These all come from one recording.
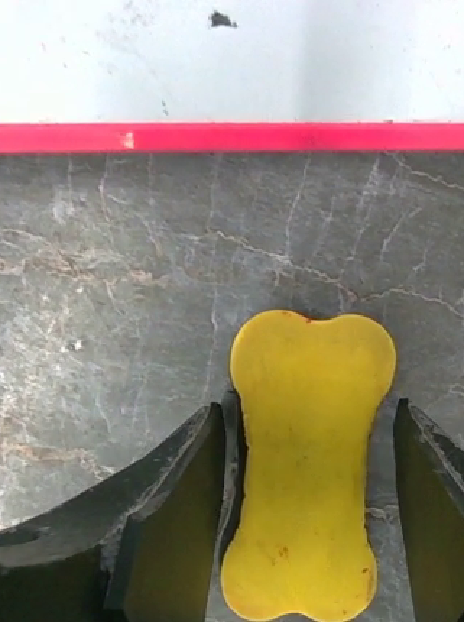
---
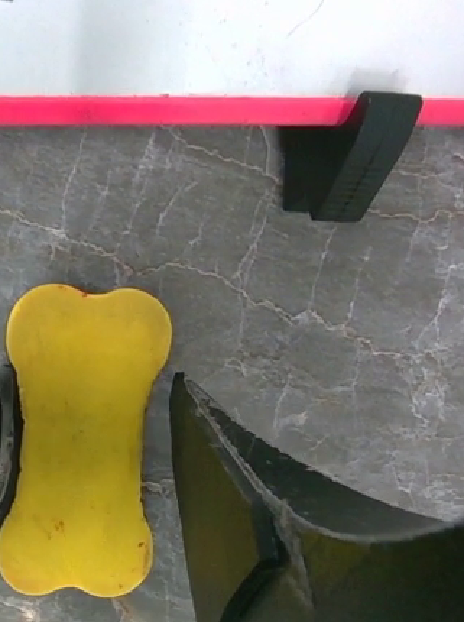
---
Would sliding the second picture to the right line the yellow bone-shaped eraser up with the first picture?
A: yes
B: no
A
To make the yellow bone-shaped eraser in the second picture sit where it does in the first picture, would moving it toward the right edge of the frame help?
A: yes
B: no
A
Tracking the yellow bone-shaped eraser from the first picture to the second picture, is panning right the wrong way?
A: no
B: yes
B
